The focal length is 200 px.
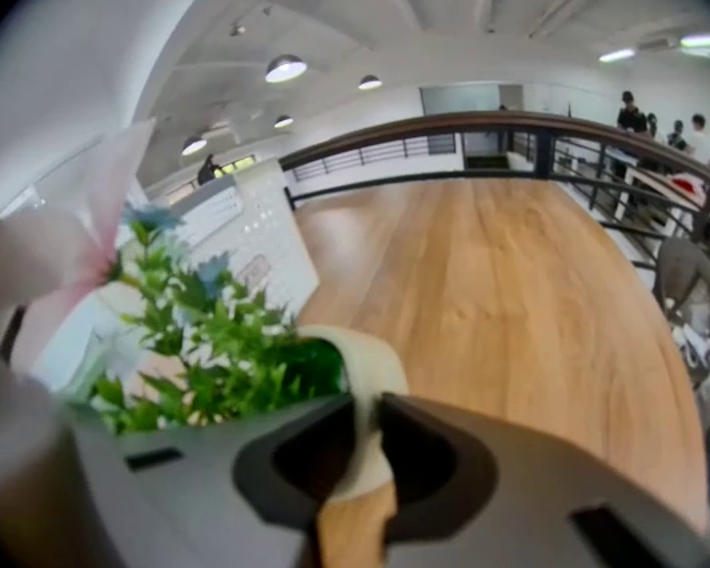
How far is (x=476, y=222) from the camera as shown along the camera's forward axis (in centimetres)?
38.7

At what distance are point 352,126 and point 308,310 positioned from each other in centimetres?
742.3

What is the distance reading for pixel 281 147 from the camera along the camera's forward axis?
6.733 m

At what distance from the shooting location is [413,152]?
5.516 metres

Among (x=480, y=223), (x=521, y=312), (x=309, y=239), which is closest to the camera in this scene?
(x=521, y=312)

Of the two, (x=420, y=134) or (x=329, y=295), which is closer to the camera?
(x=329, y=295)

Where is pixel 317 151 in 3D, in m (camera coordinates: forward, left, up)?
(0.860, 0.181, 0.631)

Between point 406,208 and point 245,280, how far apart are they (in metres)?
0.456

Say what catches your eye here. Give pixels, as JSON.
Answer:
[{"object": "pot", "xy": [365, 359]}]

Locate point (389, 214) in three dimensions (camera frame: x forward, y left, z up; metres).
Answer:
(0.532, -0.094, 0.193)

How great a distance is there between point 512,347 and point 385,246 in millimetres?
298

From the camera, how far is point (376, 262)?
376 millimetres

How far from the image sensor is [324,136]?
6.136 metres

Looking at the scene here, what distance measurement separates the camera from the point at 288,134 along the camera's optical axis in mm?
6327

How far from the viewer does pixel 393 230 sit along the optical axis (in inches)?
17.89

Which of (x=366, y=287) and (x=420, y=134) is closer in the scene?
(x=366, y=287)

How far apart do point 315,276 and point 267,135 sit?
7.256m

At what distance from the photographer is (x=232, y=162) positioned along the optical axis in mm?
5283
